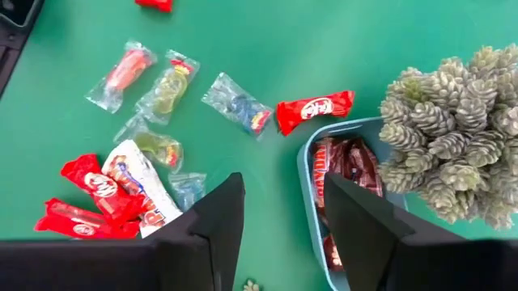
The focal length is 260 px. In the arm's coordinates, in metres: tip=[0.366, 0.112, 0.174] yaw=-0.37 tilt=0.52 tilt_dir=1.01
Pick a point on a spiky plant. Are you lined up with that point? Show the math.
Spiky plant: at (453, 137)
Going straight down, the gripper lands at: (251, 185)
Offset right in the picture ~ 0.136 m
Offset up in the picture ~ 0.034 m
Picture right, in the arm's axes = (cos(yaw), sin(yaw)) = (cos(-0.37), sin(-0.37)) = (0.932, -0.362)
Picture up, in the arm's axes = (-sin(yaw), cos(yaw)) = (0.362, 0.932)
Move = offset right * picture right + offset up * picture up = 0.136 * (0.932, -0.362) + 0.034 * (0.362, 0.932) = (0.139, -0.018) m
New position = tip + move = (0.366, 0.112) + (0.139, -0.018) = (0.505, 0.094) m
Length of the move = sqrt(0.139**2 + (-0.018)**2) = 0.140 m
Lined up (within 0.02 m)? 0.140 >= 0.02, so no
